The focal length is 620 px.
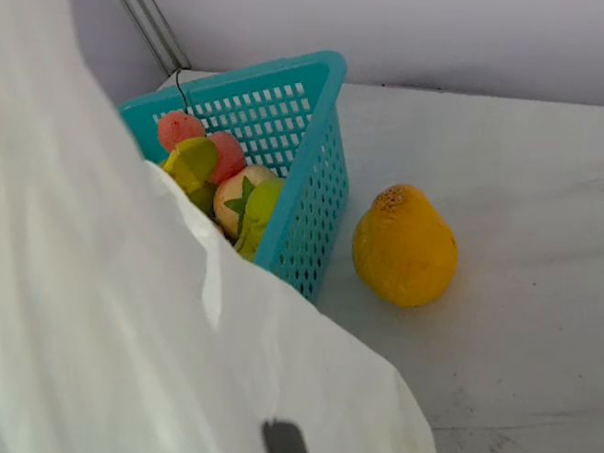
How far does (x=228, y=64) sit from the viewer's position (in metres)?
0.811

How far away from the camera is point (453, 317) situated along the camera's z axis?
40.5cm

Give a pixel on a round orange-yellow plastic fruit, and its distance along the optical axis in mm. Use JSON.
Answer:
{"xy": [405, 246], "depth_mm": 382}

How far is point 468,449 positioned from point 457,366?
45 mm

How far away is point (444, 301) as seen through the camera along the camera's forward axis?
1.363ft

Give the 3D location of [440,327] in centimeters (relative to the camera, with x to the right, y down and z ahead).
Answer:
(8.2, 5.3, 40.5)

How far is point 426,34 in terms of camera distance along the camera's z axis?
55.2 centimetres

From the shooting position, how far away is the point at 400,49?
0.586 metres

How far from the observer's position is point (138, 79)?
2.834 feet

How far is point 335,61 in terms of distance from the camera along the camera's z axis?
45.4 cm

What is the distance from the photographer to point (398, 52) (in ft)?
1.932

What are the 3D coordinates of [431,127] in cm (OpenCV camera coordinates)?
(10.7, -8.2, 53.1)
